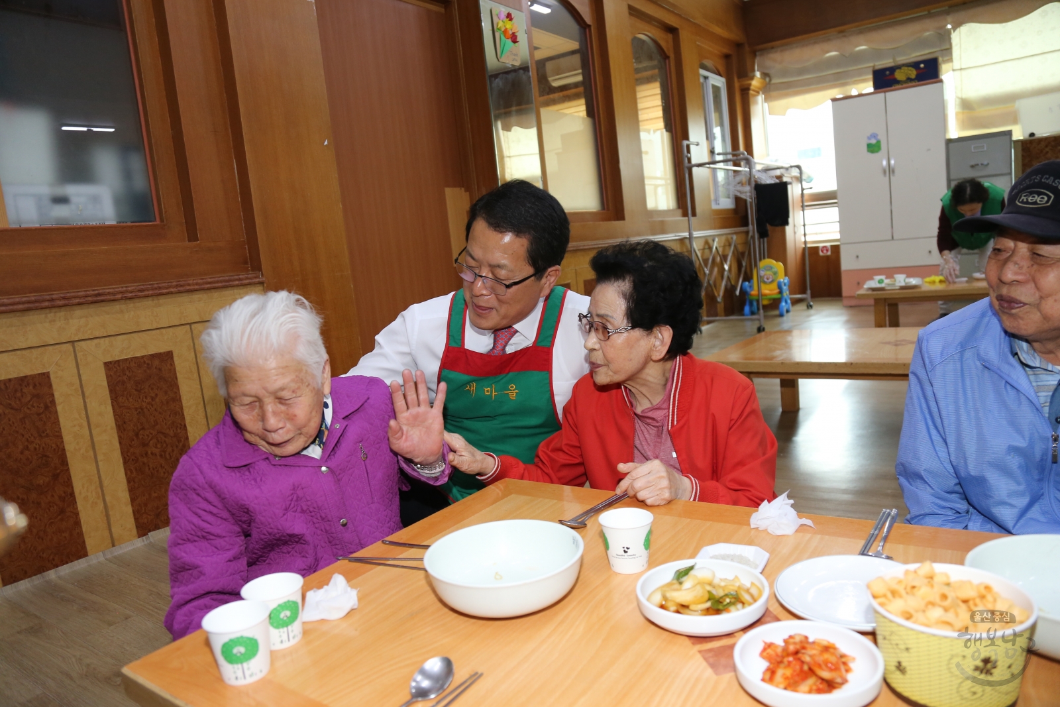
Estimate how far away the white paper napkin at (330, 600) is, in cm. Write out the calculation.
Edge pixels: (303, 621), (352, 588)
Real size parallel to the image plane ≈ 8.7 cm
Apparent size = sqrt((352 - 303)^2 + (621 - 588)^2) = 59 px
Focal length ≈ 700 px
Distance = focal length * real size / apparent size = 700 * 8.7 / 59 = 103.2 cm
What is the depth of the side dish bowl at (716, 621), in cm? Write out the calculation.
Edge pixels: (636, 595), (769, 595)
Real size parallel to the image plane ≈ 16.6 cm
Apparent size = 769 - 636 = 133 px
Distance = focal length * real size / apparent size = 700 * 16.6 / 133 = 87.4 cm
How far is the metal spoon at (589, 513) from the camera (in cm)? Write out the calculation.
Edge pixels: (560, 523), (627, 492)
Real size parallel to the image plane ≈ 13.8 cm
Apparent size = sqrt((627 - 560)^2 + (523 - 492)^2) = 74 px
Distance = focal length * real size / apparent size = 700 * 13.8 / 74 = 130.5 cm
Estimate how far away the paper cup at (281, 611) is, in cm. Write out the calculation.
Edge pixels: (273, 573), (272, 650)
Real size parallel to the image plane ≈ 10.4 cm
Apparent size = sqrt((273 - 272)^2 + (650 - 573)^2) = 77 px
Distance = focal length * real size / apparent size = 700 * 10.4 / 77 = 94.5 cm
